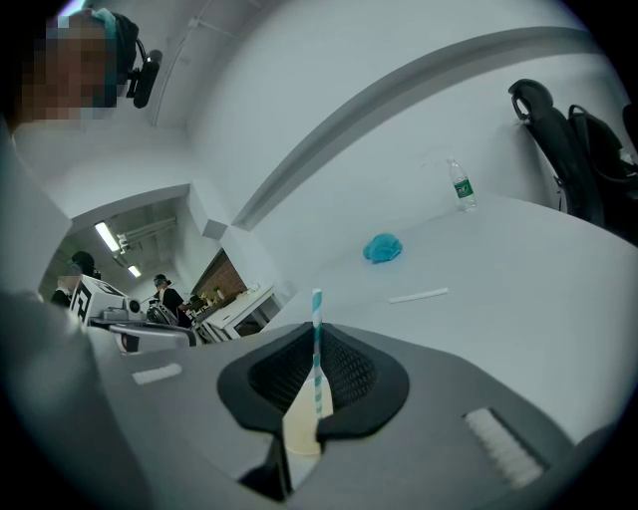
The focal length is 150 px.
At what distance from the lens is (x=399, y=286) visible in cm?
34.9

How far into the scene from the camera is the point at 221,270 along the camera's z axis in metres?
2.292

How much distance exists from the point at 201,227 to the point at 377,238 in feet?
5.611

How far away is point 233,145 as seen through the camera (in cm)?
100.3

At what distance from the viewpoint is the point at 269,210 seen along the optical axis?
4.132 ft

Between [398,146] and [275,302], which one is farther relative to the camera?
[275,302]

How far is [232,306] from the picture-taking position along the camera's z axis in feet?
4.261

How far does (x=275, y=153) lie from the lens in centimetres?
87.6

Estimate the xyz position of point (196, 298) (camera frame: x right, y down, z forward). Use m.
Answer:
(-3.718, 1.393, 3.717)

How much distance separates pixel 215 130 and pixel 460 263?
1907mm

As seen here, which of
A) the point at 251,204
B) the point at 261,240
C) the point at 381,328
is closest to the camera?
the point at 381,328

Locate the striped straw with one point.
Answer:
(316, 349)

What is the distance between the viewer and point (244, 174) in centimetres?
106.3

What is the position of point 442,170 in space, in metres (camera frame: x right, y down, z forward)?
(0.668, -0.446, 0.629)

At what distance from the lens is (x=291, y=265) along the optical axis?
140.0cm

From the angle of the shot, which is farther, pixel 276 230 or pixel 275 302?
pixel 275 302

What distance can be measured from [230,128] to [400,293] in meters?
1.603

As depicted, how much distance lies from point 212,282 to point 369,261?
3.250m
